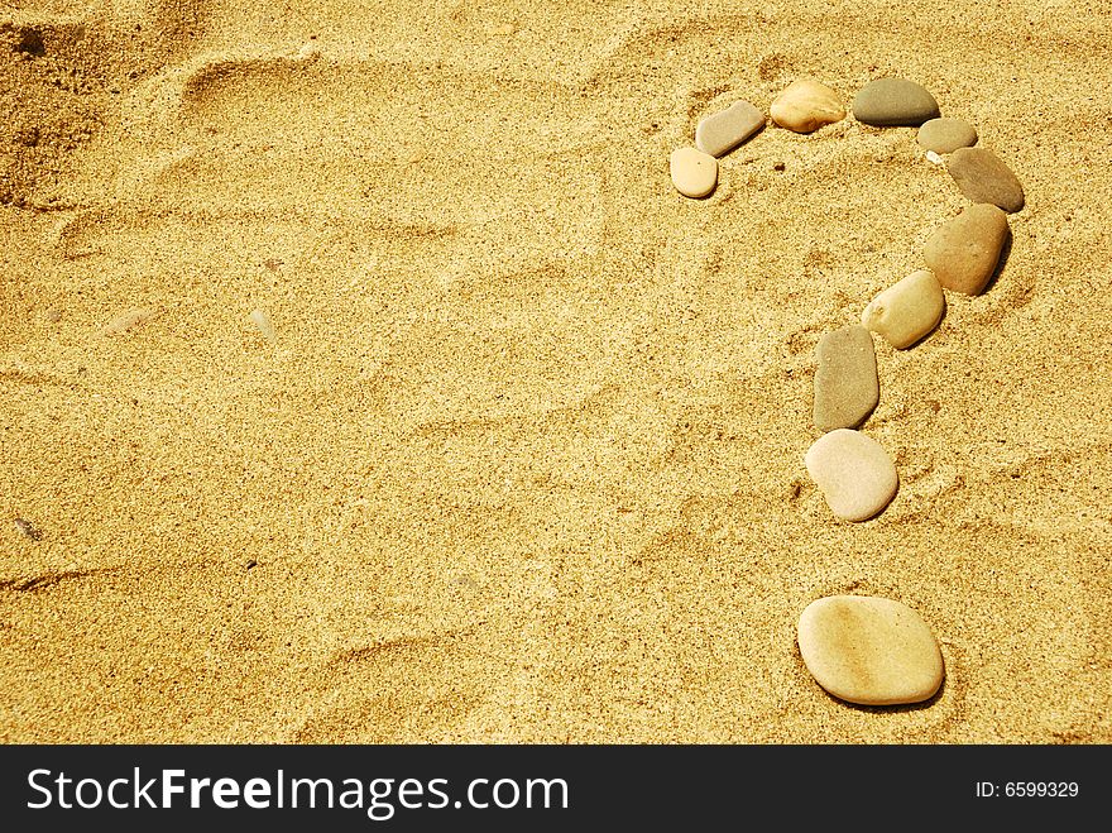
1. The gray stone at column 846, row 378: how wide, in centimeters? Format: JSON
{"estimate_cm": 2.9}
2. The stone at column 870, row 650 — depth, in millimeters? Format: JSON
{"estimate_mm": 496}
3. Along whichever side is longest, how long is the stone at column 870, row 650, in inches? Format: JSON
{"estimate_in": 2.5}
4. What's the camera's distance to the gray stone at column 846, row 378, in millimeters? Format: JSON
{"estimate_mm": 548}
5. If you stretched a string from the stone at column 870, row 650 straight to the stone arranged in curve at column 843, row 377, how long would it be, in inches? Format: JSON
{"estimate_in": 4.9}
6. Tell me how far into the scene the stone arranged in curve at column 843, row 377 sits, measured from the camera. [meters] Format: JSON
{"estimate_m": 0.548}
